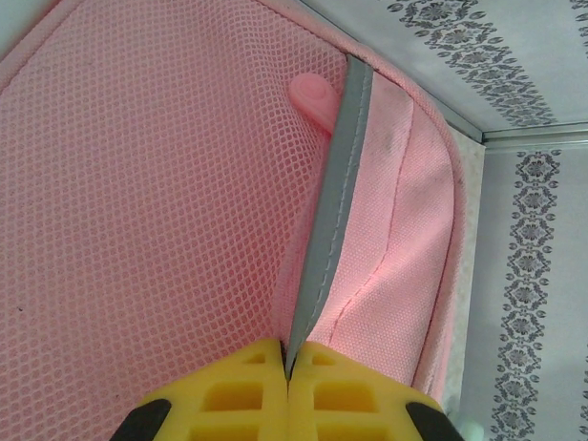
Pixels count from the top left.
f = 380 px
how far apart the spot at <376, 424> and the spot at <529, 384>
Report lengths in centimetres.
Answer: Somewhere around 81 cm.
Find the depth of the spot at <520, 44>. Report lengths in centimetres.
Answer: The spot at <520, 44> sits about 42 cm away.
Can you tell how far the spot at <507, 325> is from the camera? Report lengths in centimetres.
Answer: Maybe 73 cm.
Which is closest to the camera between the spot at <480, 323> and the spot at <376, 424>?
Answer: Should be the spot at <376, 424>.
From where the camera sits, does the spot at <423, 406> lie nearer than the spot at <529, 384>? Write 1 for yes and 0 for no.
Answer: 1
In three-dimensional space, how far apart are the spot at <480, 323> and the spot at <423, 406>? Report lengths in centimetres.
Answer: roughly 80 cm
